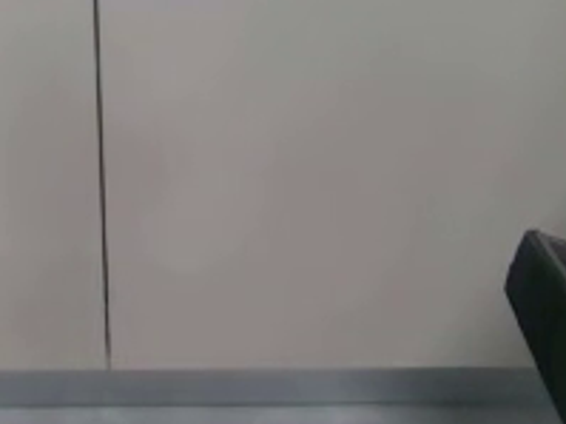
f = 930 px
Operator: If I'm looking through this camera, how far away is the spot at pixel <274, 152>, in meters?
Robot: 0.742 meters.
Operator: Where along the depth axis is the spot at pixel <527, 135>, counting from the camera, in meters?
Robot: 0.769 meters.
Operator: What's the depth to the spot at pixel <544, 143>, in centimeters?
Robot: 77.5 centimeters.
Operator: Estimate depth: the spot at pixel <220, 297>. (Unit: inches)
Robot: 32.8 inches.
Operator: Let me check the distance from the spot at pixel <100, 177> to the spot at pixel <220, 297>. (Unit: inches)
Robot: 6.6 inches.
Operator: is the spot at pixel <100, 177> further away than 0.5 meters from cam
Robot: Yes.
